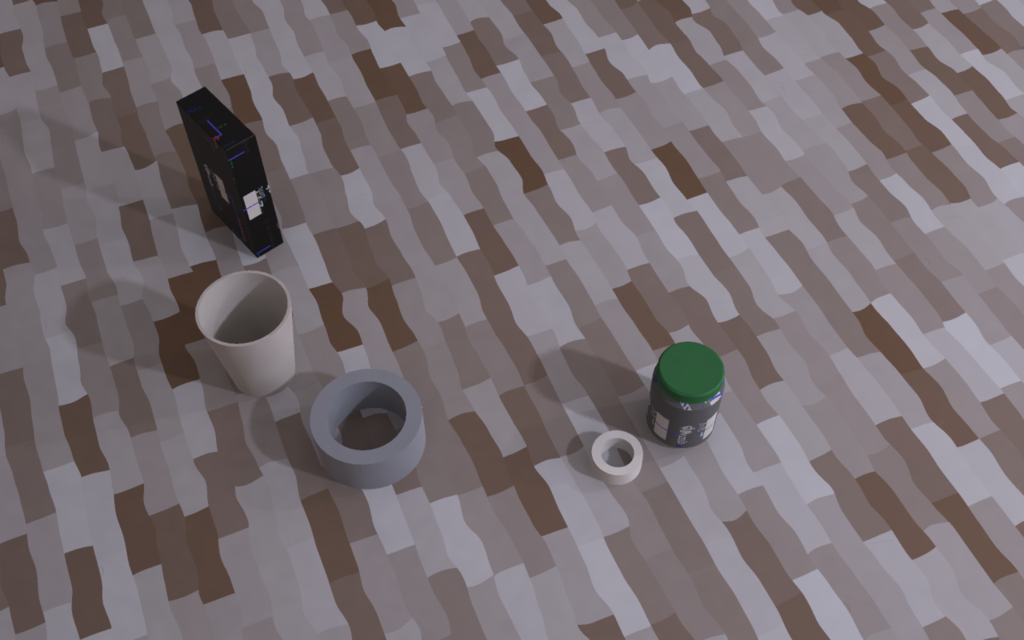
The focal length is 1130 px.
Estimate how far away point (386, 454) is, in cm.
104.3
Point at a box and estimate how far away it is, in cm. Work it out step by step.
Pixel: (231, 170)
Edge pixels: (205, 86), (260, 255)
Size in the image = √((260 − 205)² + (255 − 86)²) = 178 px
Actual size ≈ 19.0 cm
Depth = focal length × actual size ÷ size in the image = 1130 × 19.0 ÷ 178 = 120.6 cm
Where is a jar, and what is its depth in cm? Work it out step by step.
Pixel: (686, 394)
Edge pixels: (672, 446), (697, 343)
Size in the image = √((697 − 672)² + (446 − 343)²) = 106 px
Actual size ≈ 10.5 cm
Depth = focal length × actual size ÷ size in the image = 1130 × 10.5 ÷ 106 = 111.9 cm
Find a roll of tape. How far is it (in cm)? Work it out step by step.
Pixel: (355, 399)
Edge pixels: (354, 370), (383, 486)
Size in the image = √((383 − 354)² + (486 − 370)²) = 120 px
Actual size ≈ 11.5 cm
Depth = focal length × actual size ÷ size in the image = 1130 × 11.5 ÷ 120 = 108.3 cm
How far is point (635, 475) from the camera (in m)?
1.08
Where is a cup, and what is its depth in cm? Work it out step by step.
Pixel: (249, 320)
Edge pixels: (222, 277), (290, 382)
Size in the image = √((290 − 222)² + (382 − 277)²) = 125 px
Actual size ≈ 12.4 cm
Depth = focal length × actual size ÷ size in the image = 1130 × 12.4 ÷ 125 = 112.1 cm
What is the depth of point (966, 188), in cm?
129.8
